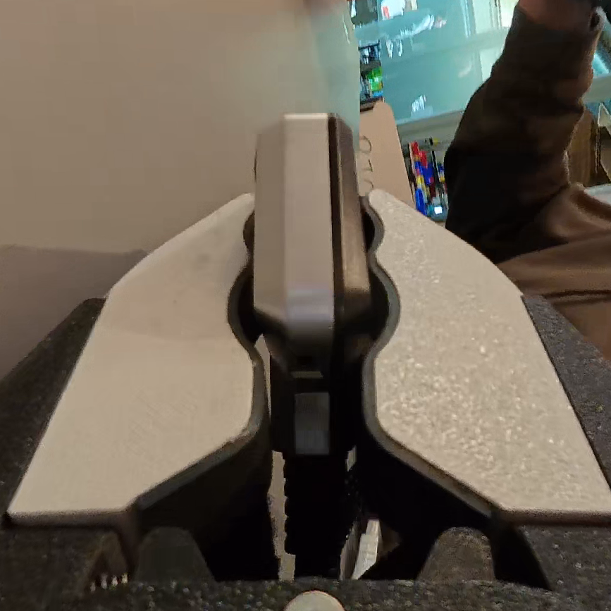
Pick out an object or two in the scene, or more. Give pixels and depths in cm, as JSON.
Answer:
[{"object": "brown sleeve", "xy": [511, 108], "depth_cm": 51.9}, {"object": "flat grey-and-black block", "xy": [303, 225], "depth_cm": 8.9}]

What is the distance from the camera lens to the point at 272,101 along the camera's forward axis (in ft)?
0.939

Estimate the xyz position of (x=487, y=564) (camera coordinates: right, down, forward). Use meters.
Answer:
(0.019, 0.026, 0.061)

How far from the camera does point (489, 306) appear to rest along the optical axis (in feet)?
0.303

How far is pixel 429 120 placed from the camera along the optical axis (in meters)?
3.266

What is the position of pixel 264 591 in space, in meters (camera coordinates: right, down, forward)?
(-0.003, 0.026, 0.055)

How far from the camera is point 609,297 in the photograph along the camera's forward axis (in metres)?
0.374

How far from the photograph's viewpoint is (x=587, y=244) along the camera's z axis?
0.438m

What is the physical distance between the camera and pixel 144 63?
0.160 metres

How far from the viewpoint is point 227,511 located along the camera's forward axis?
76 mm

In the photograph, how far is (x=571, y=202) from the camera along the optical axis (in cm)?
55.1
